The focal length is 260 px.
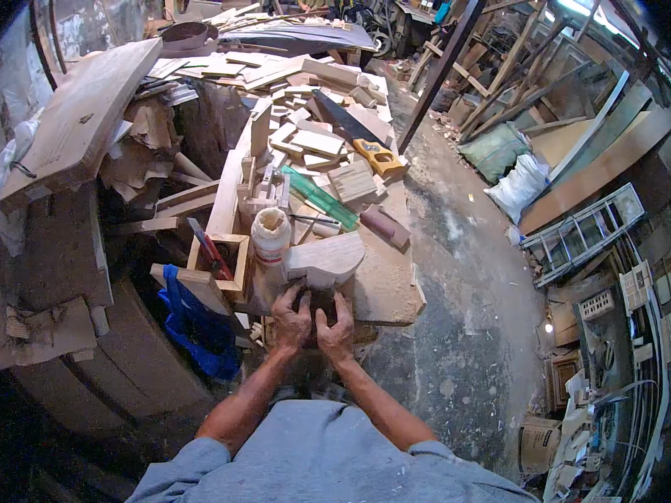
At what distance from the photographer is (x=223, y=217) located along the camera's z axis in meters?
0.50

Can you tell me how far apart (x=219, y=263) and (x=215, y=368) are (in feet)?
1.02

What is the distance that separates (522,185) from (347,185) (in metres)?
2.14

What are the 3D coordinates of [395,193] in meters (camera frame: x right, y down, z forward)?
(0.176, -0.171, 0.732)

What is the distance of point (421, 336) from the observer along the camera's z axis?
152.1 centimetres

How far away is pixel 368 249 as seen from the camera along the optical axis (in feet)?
2.09

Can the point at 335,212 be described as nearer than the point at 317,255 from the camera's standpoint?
No

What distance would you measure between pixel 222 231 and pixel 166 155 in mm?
509

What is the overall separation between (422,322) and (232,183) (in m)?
1.46

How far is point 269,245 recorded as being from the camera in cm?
47.7

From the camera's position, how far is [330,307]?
0.54 metres

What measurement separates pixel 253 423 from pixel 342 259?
1.123 ft

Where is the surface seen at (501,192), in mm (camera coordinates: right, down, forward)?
(1597, -579, 2066)

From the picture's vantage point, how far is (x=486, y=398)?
1389 millimetres

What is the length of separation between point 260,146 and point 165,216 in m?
0.39

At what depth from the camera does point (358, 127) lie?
77.1 centimetres

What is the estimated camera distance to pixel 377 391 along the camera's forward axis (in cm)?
40.5

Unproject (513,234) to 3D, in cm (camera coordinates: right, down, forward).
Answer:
(173.8, -17.9, 207.4)

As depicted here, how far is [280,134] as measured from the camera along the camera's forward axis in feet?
2.38
